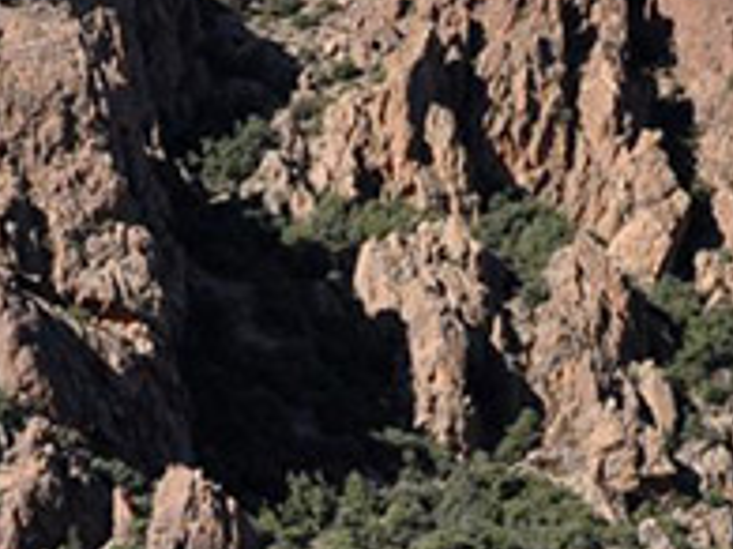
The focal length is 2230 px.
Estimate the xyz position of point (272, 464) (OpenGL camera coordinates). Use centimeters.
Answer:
(-328, -676, -8043)

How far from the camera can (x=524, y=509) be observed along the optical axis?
79.8 meters

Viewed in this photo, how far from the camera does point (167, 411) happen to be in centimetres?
7692

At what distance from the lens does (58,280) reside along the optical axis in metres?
78.7

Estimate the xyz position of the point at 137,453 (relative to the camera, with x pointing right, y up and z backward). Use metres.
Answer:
(-7.45, -5.86, -74.62)

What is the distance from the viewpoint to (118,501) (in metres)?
69.4

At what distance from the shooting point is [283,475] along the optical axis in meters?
80.1

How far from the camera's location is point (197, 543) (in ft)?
215

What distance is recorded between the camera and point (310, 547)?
250 feet

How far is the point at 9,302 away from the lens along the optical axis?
7295 cm

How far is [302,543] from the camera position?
7669 cm

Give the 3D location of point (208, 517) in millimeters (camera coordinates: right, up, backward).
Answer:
(-4541, -7077, -66113)
